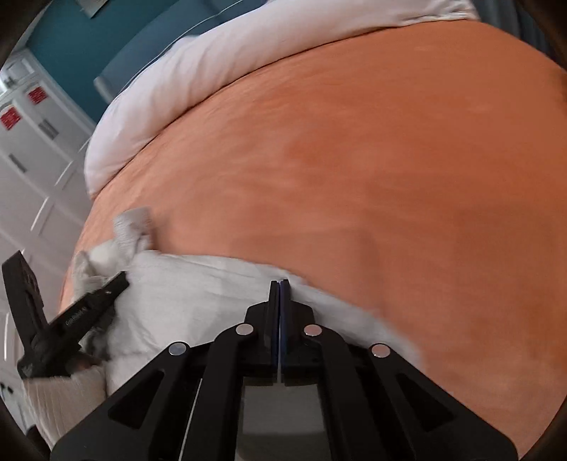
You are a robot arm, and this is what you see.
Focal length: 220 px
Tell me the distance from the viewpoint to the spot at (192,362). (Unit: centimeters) 6 centimeters
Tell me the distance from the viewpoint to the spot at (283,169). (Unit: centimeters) 17 centimeters
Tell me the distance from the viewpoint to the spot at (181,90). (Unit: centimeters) 44 centimeters
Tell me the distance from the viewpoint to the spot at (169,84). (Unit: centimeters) 42 centimeters
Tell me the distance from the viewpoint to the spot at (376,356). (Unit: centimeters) 6 centimeters
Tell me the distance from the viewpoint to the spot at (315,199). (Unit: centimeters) 14 centimeters
